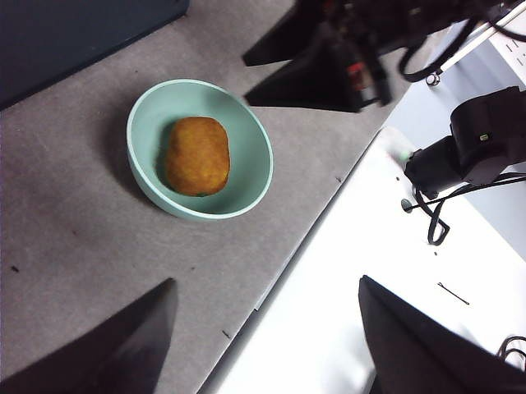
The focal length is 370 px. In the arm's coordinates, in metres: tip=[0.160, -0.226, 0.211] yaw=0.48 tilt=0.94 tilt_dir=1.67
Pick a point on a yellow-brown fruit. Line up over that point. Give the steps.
Yellow-brown fruit: pixel (198, 155)
Spot straight below the gripper: (152, 347)
Gap right in the image ≈ 0.006 m
Gap up in the image ≈ 0.141 m
Image right, in the arm's axes = (cos(yaw), sin(yaw)) = (cos(0.48), sin(0.48)) = (0.887, 0.462)
Image up, in the arm's axes = (-sin(yaw), cos(yaw)) = (-0.462, 0.887)
Move = gap right × image right + gap up × image up = 0.006 × (0.887, 0.462) + 0.141 × (-0.462, 0.887) = (-0.060, 0.128) m
New position = tip + move = (0.160, -0.226) + (-0.060, 0.128) = (0.100, -0.098) m
Length of the move = √((-0.060)² + 0.128²) = 0.141 m
Lined up before the move (within 0.02 m)? 0.141 ≥ 0.02, so no
